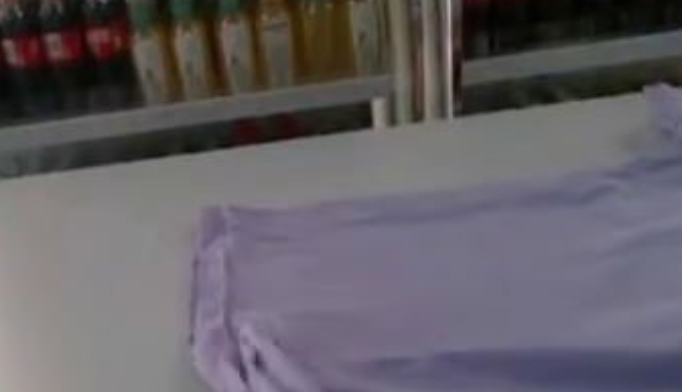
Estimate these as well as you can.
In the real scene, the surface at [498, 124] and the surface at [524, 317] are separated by 32.0 cm, point to point.
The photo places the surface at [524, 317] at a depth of 34.8 cm.
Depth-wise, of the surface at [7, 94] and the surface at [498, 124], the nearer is the surface at [498, 124].
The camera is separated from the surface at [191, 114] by 112.9 cm.
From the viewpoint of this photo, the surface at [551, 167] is 53.6 cm away.
